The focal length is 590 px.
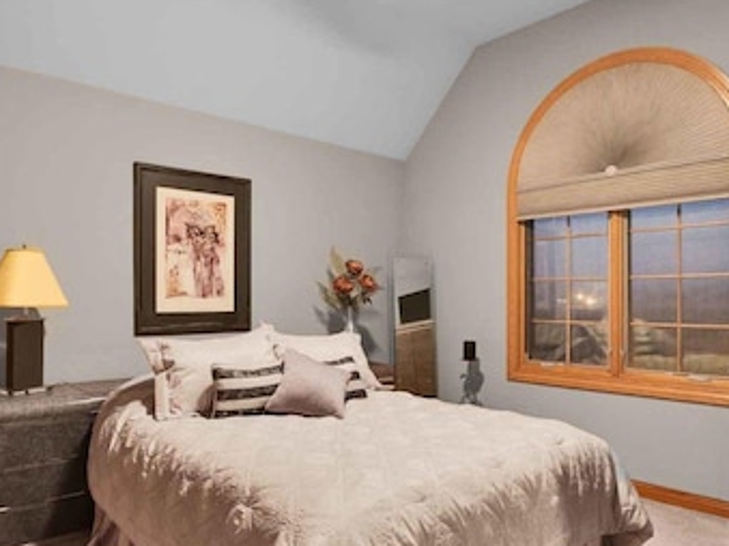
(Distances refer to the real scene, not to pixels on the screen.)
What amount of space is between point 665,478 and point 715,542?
654 mm

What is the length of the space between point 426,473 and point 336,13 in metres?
3.21

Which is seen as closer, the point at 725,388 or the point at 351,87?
the point at 725,388

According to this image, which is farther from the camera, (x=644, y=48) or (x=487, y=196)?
(x=487, y=196)

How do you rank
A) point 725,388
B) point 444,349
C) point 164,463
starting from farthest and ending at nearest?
point 444,349, point 725,388, point 164,463

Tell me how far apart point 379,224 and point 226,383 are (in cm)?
260

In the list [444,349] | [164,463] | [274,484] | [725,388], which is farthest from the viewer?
[444,349]

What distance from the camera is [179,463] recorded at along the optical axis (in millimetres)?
2157

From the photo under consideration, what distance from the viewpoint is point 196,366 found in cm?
291

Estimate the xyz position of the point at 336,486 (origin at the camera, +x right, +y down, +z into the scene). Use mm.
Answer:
(-89, 664, 1766)

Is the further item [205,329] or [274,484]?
[205,329]

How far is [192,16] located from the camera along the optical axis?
11.8ft

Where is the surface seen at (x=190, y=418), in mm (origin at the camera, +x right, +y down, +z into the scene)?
(-829, 694, 2718)

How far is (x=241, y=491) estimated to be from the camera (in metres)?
1.81

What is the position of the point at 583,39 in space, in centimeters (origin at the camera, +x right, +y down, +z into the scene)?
(148, -157, 411)

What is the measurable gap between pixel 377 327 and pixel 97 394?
251 cm

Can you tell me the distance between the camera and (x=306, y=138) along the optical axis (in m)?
4.67

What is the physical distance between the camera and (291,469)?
191 cm

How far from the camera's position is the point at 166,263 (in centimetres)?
386

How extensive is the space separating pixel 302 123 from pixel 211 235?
45.8 inches

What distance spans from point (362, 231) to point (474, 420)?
2.60 metres

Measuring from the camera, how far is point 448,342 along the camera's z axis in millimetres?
4833

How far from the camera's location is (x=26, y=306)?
2.90 m
